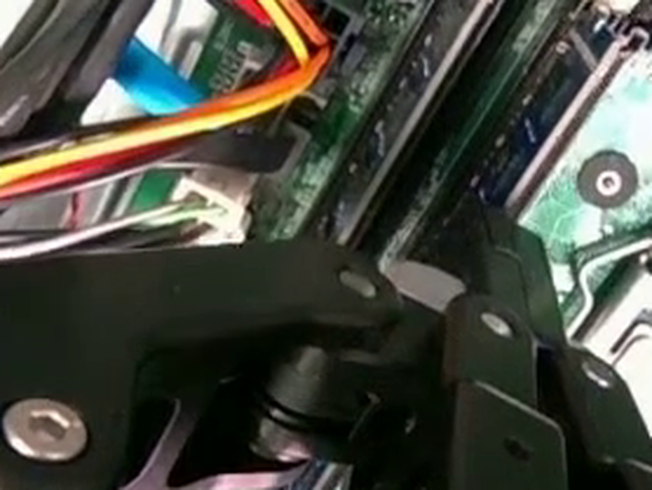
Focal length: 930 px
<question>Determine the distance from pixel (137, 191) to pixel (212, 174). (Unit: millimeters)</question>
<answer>15 mm.</answer>
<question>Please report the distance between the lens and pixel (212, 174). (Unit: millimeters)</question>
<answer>168 mm.</answer>
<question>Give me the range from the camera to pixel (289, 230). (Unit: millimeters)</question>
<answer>190 mm.</answer>
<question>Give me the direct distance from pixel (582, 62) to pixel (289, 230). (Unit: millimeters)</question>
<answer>69 mm.</answer>
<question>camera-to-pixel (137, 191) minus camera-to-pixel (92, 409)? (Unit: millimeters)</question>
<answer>92 mm.</answer>
